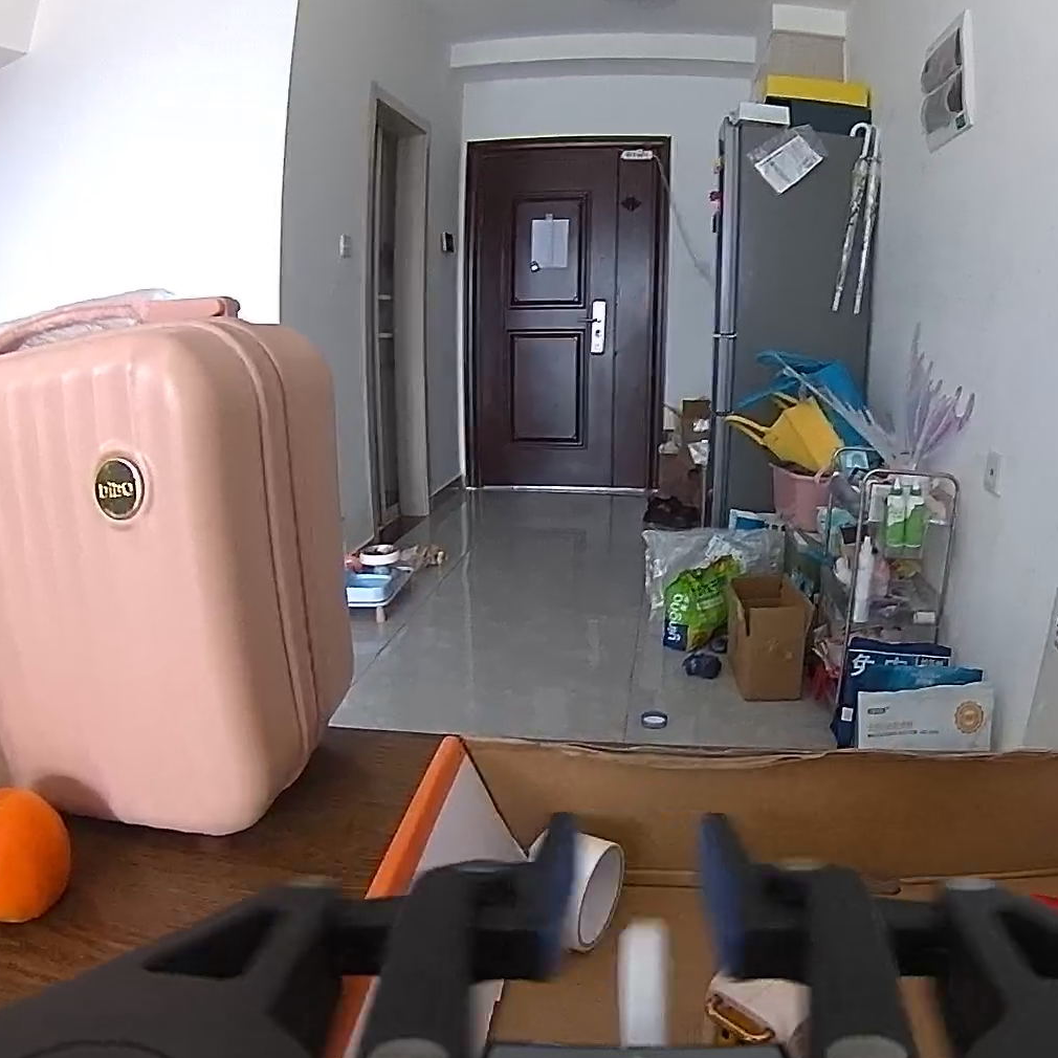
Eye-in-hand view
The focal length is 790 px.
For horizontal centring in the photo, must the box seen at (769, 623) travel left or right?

Left.

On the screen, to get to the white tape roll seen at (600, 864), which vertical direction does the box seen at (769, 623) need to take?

Down.

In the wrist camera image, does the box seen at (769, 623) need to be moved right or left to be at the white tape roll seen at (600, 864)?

Left.

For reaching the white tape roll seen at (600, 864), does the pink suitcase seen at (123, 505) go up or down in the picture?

Down.

